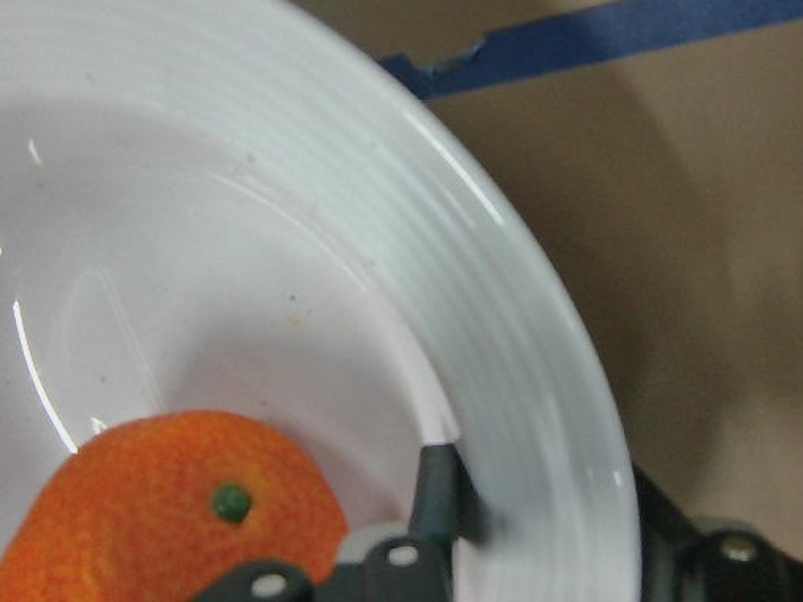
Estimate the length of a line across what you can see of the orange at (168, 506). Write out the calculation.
Physical span ≈ 5.7 cm
Opposite edges: (34, 506), (339, 506)
Apparent span = 339 - 34 = 305 px
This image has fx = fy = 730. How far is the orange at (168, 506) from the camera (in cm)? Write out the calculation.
Depth = focal length * physical span / apparent span = 730 * 5.7 / 305 = 13.6 cm
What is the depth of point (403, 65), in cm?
14.1
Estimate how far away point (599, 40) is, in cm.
12.9
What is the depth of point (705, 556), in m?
0.107
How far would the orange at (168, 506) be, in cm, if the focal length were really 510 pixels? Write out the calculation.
Depth = focal length * physical span / apparent span = 510 * 5.7 / 305 = 9.5 cm
